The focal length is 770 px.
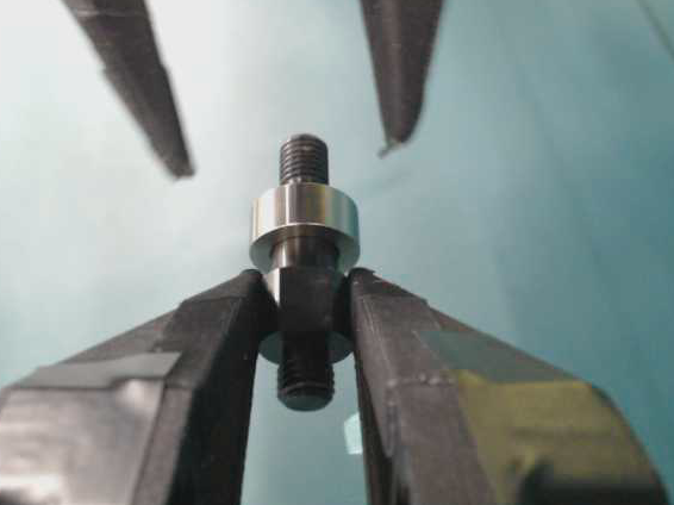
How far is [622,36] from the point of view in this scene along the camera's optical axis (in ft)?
1.11

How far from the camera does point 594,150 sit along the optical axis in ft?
0.98

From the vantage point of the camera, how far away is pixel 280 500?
0.768 ft

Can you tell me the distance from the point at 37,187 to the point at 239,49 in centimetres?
11.9

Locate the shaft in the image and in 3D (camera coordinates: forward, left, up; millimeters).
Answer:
(304, 297), at (153, 6, -9)

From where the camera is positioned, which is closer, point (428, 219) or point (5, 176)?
point (428, 219)

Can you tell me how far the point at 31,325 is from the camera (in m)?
0.30

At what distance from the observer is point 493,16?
364 mm

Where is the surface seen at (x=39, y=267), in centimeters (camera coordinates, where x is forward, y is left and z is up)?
(32.0, 12.4, -0.6)

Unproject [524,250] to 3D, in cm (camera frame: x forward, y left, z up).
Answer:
(27.6, -6.7, 0.1)

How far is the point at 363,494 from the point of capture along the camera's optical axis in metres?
0.23

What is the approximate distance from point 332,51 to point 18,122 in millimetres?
162

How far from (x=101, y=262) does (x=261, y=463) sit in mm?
119

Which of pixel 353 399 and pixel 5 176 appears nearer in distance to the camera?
pixel 353 399

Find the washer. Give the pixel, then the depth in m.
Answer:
(304, 224), 0.157 m

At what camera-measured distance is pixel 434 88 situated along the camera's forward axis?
1.117ft

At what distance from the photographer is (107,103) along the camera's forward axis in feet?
1.25

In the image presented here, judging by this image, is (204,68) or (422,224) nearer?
(422,224)

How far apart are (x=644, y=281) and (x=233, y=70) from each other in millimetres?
217
